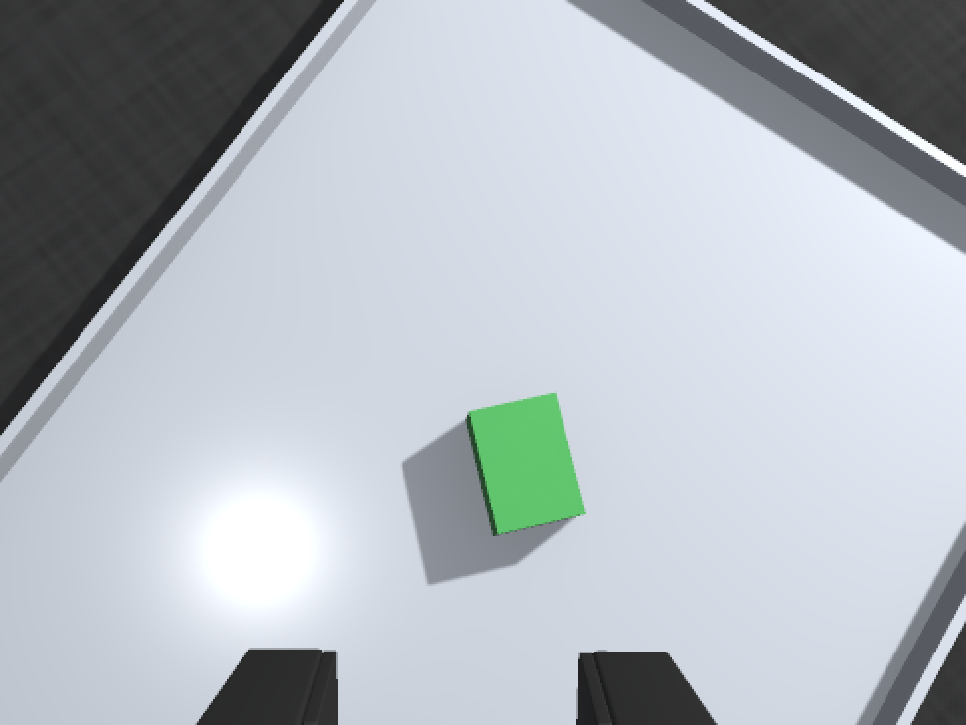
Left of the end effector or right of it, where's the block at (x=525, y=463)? It's right for the block at (x=525, y=463).
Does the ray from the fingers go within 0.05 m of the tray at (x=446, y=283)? yes
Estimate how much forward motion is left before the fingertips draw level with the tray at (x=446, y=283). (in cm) 11.0 cm.
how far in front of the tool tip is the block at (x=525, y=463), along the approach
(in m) 0.086 m forward.
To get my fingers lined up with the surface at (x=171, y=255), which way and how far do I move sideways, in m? Estimate: 0.060 m to the left.
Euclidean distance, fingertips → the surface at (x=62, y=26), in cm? The gap is 18.3 cm.
